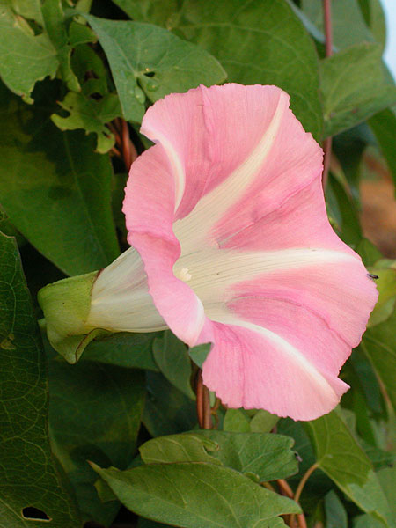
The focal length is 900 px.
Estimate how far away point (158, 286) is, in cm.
12.5
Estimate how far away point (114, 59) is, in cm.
17.3
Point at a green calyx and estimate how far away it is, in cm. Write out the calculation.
Location: (69, 314)
Edge pixels: (69, 278), (69, 362)
Size in pixels = 362 - 278 = 84 px
True size ~ 1.4 cm
Distance = focal length * true size / size in pixels = 900 * 1.4 / 84 = 15.0 cm
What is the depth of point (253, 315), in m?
0.148
